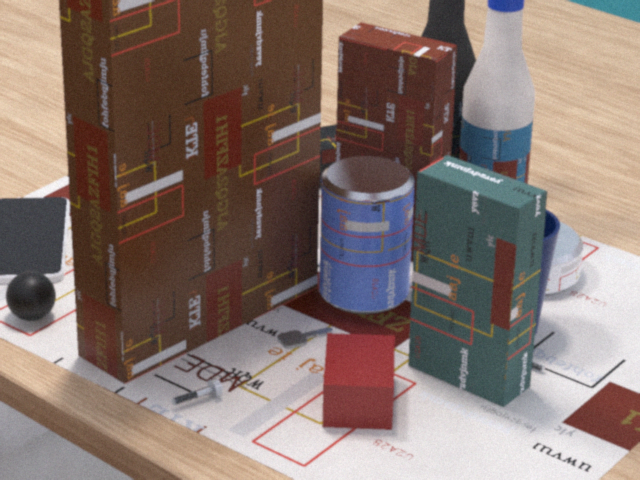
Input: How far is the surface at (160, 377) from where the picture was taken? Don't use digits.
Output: One hundred thirty-nine centimetres.
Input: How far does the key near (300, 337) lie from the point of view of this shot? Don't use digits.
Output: One hundred forty-four centimetres.
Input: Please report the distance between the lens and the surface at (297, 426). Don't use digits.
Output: One hundred thirty-four centimetres.
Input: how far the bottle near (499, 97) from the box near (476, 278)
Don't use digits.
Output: Twenty-three centimetres.
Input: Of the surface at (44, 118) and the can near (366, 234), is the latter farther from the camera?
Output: No.
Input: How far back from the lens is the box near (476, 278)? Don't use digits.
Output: One hundred thirty-three centimetres.
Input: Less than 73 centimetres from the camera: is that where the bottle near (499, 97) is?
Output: No.
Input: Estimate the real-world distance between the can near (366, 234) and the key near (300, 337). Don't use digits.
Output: Ten centimetres.
